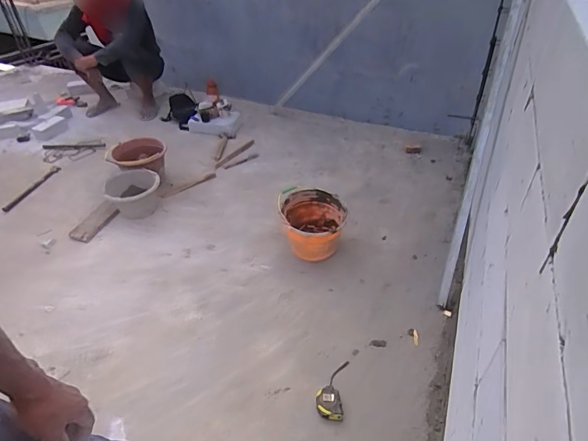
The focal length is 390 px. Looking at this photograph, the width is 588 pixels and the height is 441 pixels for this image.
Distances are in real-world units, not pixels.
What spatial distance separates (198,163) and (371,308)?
4.182 ft

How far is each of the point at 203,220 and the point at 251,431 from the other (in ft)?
3.228

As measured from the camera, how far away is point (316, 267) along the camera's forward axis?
1.615 meters

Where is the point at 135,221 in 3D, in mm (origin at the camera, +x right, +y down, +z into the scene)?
(-725, 7, 1836)

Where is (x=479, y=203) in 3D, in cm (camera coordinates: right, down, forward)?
(62.7, -5.9, 129.8)

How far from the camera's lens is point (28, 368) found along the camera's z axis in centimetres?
50.4

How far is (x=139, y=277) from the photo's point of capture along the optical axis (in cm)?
162.6

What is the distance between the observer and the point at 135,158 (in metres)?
2.011

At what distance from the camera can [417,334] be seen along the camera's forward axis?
4.448 feet

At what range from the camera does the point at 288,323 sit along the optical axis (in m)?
1.429

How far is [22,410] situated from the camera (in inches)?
20.30

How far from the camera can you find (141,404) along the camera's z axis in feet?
4.021

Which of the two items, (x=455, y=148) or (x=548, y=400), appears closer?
(x=548, y=400)

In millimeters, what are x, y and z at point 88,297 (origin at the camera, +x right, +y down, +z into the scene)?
(-801, 301, 1575)

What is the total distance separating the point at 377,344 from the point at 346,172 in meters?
0.940

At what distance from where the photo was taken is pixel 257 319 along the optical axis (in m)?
1.451

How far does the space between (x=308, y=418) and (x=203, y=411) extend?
0.324m

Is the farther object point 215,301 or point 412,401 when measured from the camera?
point 215,301

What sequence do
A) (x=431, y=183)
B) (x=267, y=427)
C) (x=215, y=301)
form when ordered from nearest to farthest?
(x=267, y=427) → (x=215, y=301) → (x=431, y=183)

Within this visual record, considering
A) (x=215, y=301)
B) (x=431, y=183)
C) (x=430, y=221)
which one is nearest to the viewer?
(x=215, y=301)

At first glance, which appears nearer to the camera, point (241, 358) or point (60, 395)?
point (60, 395)

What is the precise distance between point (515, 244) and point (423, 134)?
1495 mm

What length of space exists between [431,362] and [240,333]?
664 millimetres
